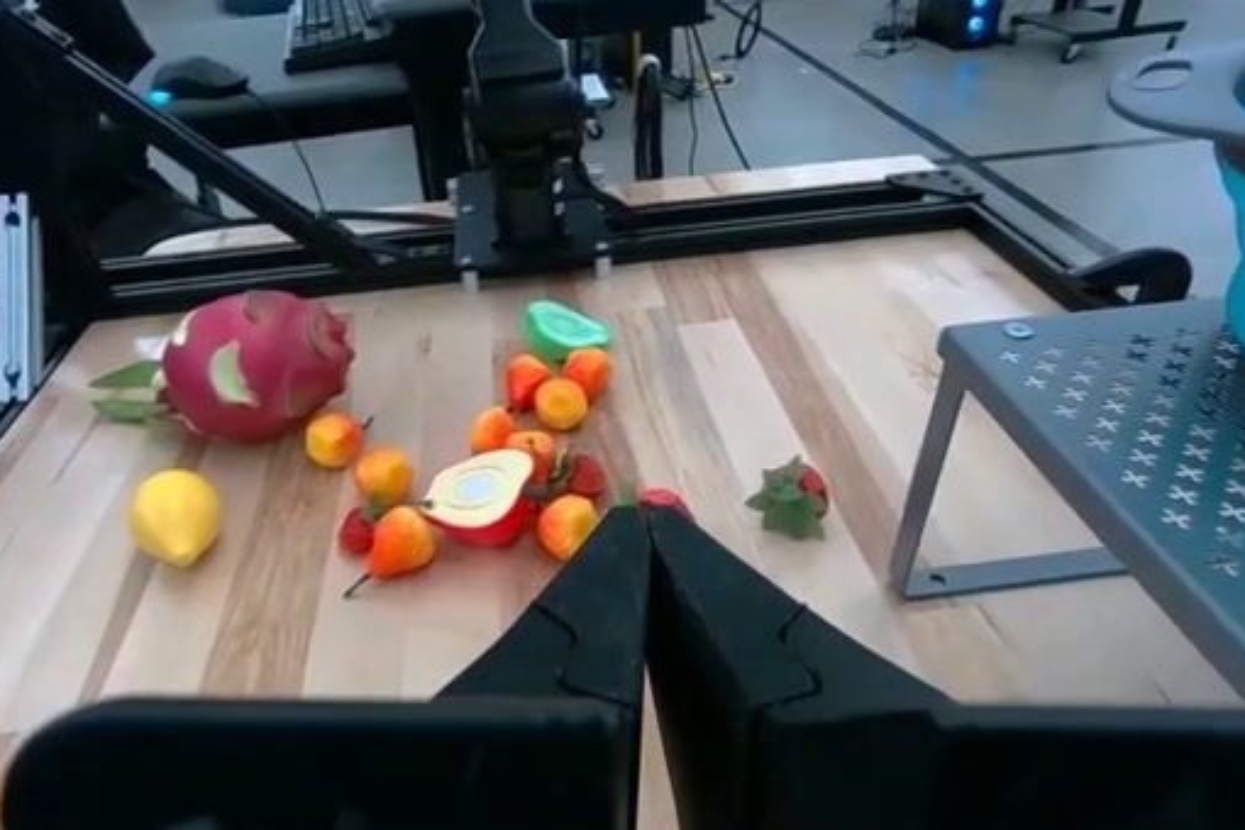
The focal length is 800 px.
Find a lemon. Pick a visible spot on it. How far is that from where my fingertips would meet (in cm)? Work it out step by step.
Where the fingertips would meet: pixel (646, 539), depth: about 10.9 cm
Lemon: pixel (174, 508), depth: about 39.2 cm
Ahead = object depth - fingertip depth = 39.2 - 10.9 = 28.3 cm
Right of the fingertips: about -20.6 cm
Down from the fingertips: about 3.3 cm
Straight-line distance = sqrt(ahead^2 + right^2 + down^2) = sqrt(28.3^2 + (-20.6)^2 + 3.3^2) = 35.2 cm
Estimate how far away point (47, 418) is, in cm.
52.5
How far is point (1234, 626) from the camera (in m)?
0.179
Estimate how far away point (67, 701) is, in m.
0.343
